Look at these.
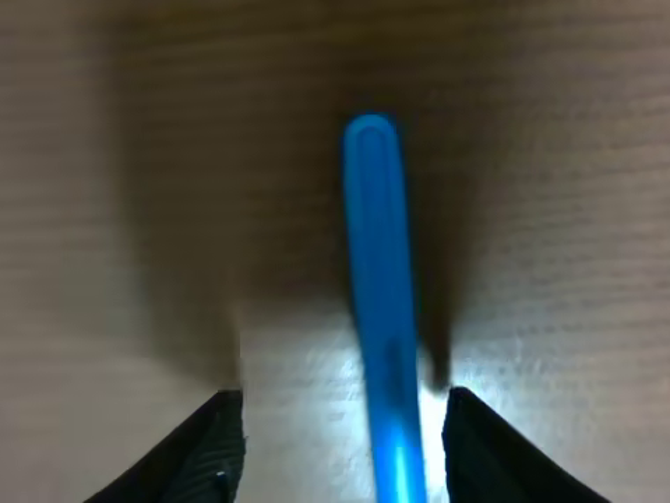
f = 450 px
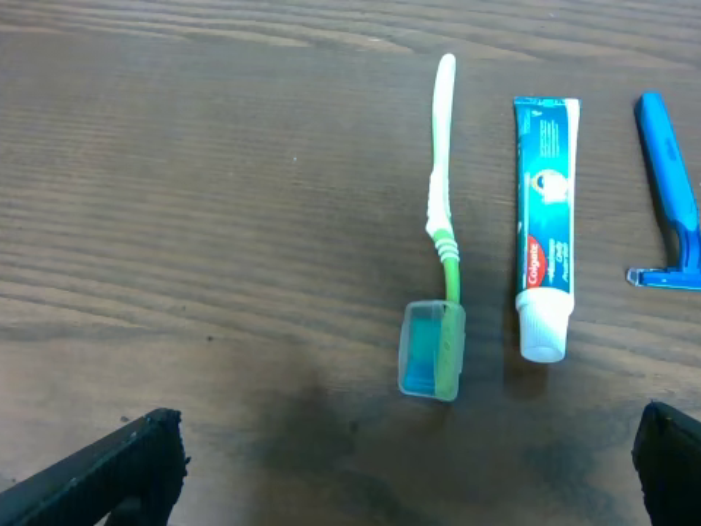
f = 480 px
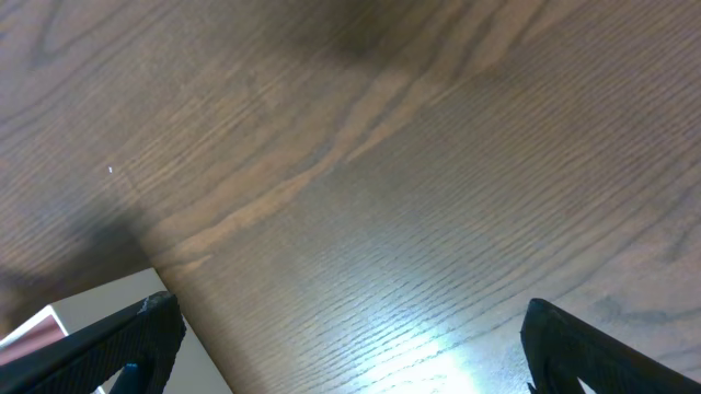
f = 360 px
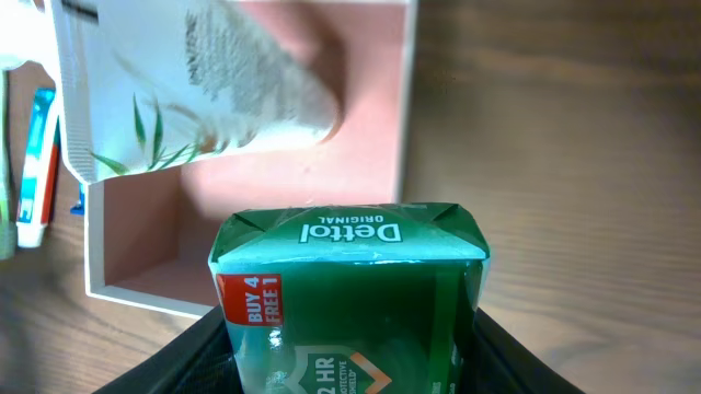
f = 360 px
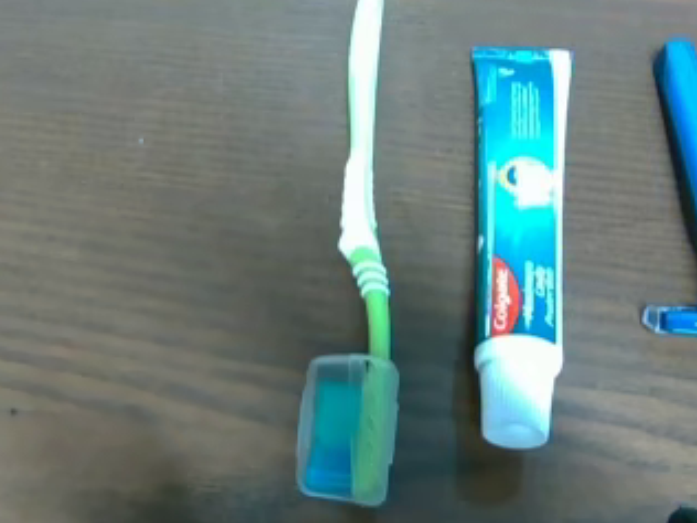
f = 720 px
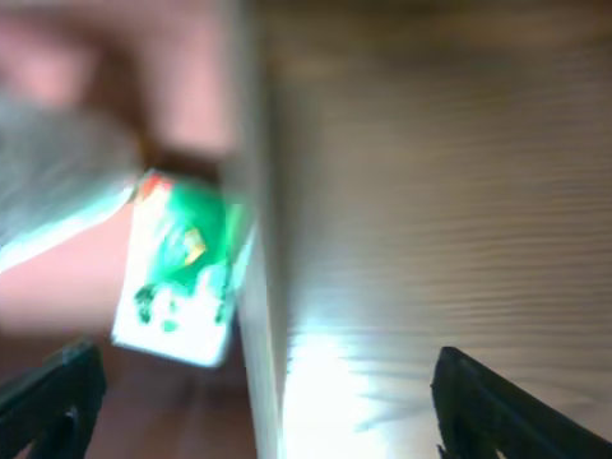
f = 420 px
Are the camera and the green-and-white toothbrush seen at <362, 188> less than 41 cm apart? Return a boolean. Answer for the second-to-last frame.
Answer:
True
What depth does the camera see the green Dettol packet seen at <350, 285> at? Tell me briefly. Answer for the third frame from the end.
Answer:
Approximately 6.5 cm.
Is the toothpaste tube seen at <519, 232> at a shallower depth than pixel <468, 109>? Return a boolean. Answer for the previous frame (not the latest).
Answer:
True
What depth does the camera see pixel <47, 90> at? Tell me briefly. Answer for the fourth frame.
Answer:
It's about 31.9 cm away.
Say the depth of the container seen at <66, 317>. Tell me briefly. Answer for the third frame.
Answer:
22.7 cm.
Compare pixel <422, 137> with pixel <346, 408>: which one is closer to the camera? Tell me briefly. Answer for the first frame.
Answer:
pixel <422, 137>
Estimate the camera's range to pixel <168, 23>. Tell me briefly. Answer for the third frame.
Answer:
29.8 cm or so.
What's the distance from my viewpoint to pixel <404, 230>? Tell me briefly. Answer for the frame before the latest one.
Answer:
Its depth is about 22.1 cm.
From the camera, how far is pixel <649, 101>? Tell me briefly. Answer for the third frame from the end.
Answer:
It's 23.9 cm away.
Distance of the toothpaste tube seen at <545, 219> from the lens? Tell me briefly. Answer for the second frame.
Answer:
Close to 18.9 cm.
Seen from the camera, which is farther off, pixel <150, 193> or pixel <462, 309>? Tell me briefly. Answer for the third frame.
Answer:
Pixel <150, 193>, by depth.
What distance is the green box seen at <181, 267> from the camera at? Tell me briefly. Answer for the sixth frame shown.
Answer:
I'd estimate 20.9 cm.
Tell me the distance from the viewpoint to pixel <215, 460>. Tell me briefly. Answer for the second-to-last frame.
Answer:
Roughly 18.1 cm.
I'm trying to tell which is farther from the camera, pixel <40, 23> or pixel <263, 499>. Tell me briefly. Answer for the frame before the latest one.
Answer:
Probably pixel <40, 23>.
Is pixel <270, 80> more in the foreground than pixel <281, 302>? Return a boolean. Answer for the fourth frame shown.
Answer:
False
